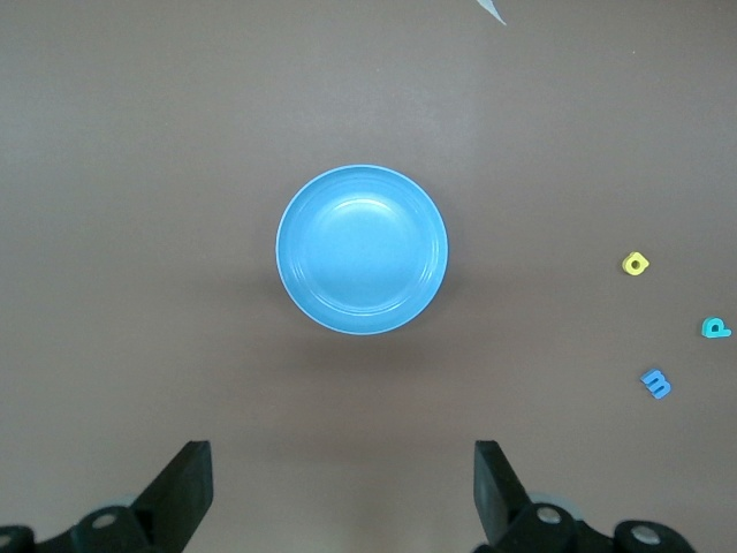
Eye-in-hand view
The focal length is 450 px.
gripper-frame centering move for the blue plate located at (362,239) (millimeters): left 2 / up 80
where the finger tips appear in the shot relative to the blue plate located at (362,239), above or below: below
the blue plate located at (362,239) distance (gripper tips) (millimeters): 382
